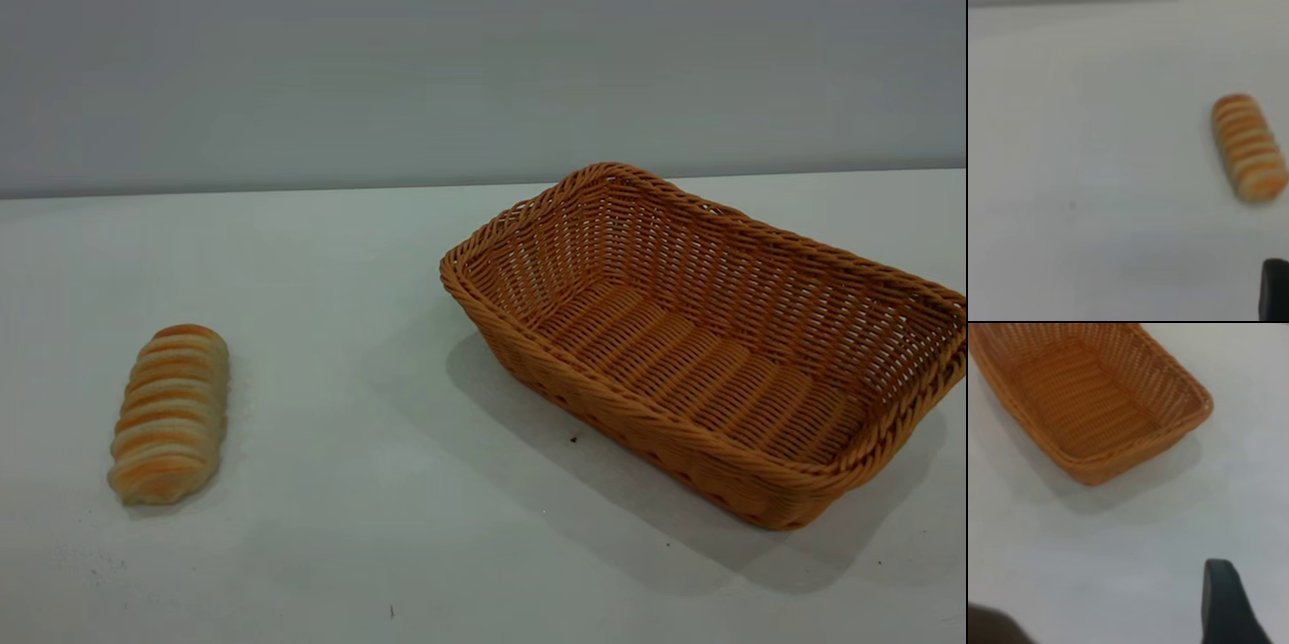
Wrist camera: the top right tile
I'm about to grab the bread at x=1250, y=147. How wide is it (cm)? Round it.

6 centimetres

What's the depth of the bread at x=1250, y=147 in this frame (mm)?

517 millimetres

